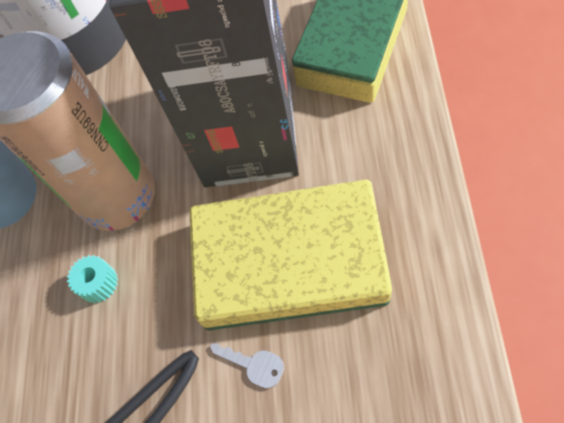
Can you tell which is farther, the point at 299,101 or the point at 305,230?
the point at 299,101

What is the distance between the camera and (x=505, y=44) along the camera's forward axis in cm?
128.2

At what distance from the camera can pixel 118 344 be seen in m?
0.361

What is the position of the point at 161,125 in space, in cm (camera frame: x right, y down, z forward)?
(-8.4, -6.0, 42.3)

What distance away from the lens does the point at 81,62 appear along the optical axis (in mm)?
438

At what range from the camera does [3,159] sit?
14.36 inches

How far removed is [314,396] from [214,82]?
0.177 meters

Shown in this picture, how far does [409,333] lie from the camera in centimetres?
34.3

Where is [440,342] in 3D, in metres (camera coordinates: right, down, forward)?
(0.088, 0.073, 0.338)

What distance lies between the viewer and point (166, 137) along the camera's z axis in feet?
1.372

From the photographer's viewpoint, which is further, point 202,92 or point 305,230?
point 305,230

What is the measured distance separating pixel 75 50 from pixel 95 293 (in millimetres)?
178

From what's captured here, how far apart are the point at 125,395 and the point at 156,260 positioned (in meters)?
0.082

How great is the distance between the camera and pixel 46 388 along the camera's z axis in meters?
0.355

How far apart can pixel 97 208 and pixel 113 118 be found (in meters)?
0.056

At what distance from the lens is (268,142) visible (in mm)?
353

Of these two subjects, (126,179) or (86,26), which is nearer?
(126,179)
